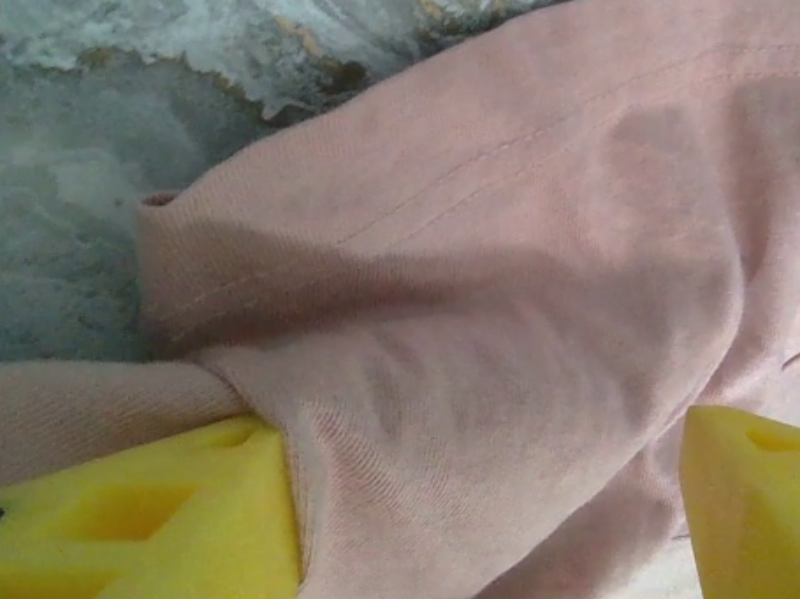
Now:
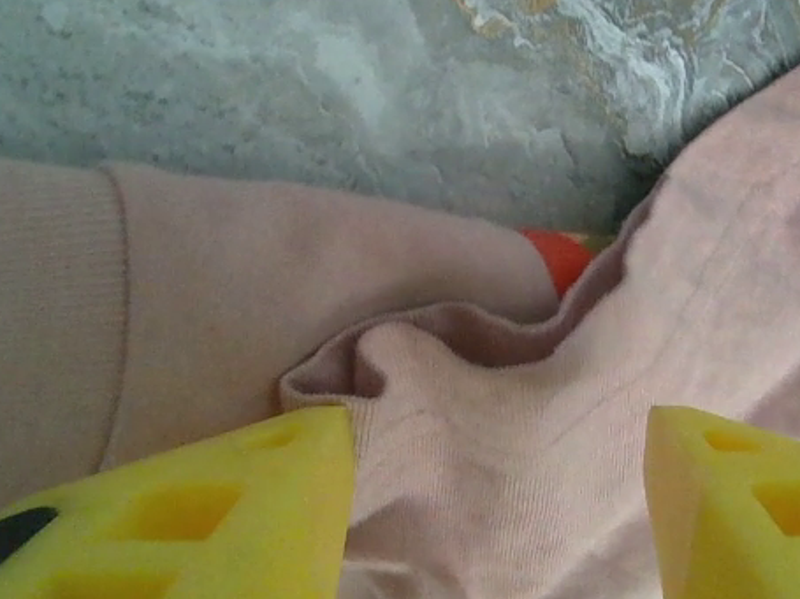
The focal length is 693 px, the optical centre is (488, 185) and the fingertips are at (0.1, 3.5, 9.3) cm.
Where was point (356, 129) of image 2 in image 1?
[128, 253]
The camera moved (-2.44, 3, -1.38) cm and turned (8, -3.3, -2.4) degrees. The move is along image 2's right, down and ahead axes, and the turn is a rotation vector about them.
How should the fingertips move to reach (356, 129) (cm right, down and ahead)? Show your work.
In image 1: (128, 253)
Lens distortion: small
With the camera's turn undone = (128, 253) rotated by (-8, 3.3, 2.4) degrees = (166, 335)
Parallax in y = 335 − 129 = 206 px
Pixels from centre = 335 − 185 = 150 px
Depth = (focal length × move down − pixels from centre × move ahead) ÷ parallax = (693 × 3 − 150 × (-1.38)) ÷ 206 = (2079 − (-207)) ÷ 206 = 2286 ÷ 206 = 11.1 cm
Right of the camera = (x − centre x) × depth ÷ focal length = (356 − 488) × 11.1 ÷ 693 = -2.1 cm
Down from the camera = (y − centre y) × depth ÷ focal length = (129 − 185) × 11.1 ÷ 693 = -0.9 cm
Offset = (right, down, depth) − fingertips = (-2.1, -0.9, 11.1) − (0.1, 3.5, 9.3) = (-2.2, -4.4, 1.8) cm
Between the fingers? no
